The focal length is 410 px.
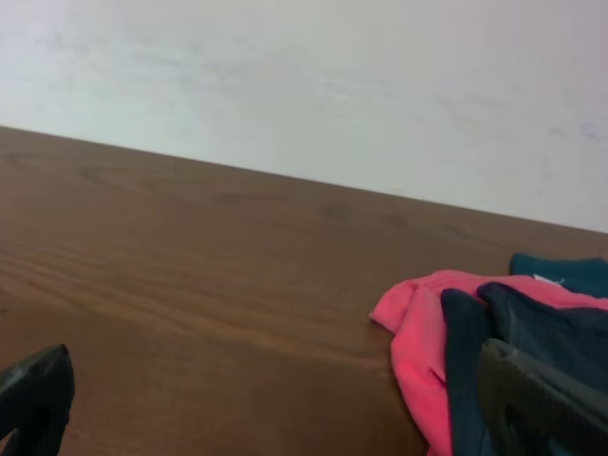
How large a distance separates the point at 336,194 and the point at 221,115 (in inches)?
7.98

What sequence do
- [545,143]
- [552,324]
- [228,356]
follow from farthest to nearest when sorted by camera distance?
[545,143] > [552,324] > [228,356]

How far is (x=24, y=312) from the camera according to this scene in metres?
0.310

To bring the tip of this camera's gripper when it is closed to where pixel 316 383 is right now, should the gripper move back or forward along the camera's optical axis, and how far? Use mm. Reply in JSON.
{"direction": "forward", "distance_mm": 210}

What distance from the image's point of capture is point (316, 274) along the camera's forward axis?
42.1 cm

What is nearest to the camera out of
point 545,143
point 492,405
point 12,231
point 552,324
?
point 492,405

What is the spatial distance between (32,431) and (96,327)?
25.8cm

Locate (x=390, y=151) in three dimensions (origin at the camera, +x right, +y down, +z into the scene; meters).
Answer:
(0.122, -0.109, 0.595)

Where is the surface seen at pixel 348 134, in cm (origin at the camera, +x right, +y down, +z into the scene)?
(6.2, -13.2, 58.8)

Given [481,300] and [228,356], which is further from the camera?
[481,300]

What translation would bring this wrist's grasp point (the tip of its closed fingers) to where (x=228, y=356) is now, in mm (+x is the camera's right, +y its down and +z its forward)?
(-50, 64, 216)

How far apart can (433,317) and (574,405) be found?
27.9cm

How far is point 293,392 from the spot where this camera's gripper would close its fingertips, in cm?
21.5

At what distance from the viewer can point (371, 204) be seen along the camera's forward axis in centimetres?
58.3

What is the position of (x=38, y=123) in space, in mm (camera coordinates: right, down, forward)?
(-424, -167, 621)

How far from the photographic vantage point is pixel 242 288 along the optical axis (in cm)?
38.1

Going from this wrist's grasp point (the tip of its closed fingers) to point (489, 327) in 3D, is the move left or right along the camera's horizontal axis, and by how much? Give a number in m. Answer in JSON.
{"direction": "right", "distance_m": 0.151}

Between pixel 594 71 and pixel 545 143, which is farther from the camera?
pixel 545 143

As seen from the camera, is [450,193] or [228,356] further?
[450,193]

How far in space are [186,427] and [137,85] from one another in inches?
19.54

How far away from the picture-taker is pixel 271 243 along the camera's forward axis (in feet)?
1.500

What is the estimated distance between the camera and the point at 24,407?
74 millimetres

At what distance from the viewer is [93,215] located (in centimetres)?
44.3

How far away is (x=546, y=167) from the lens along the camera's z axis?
1.926ft

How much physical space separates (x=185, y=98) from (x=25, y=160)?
23.8 cm

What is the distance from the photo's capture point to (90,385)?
266 mm

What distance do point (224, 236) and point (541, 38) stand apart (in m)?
0.450
